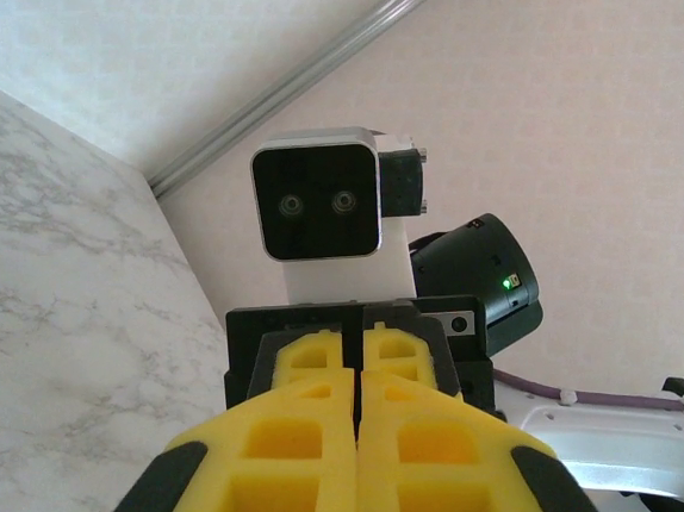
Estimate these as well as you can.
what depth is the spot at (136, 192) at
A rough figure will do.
Around 81 cm.
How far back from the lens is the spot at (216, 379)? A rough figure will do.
Around 65 cm.
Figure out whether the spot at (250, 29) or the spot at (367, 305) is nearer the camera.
The spot at (367, 305).
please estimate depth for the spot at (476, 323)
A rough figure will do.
Around 18 cm.
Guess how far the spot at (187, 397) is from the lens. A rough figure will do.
Around 56 cm.
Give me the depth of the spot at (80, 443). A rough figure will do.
Around 39 cm.
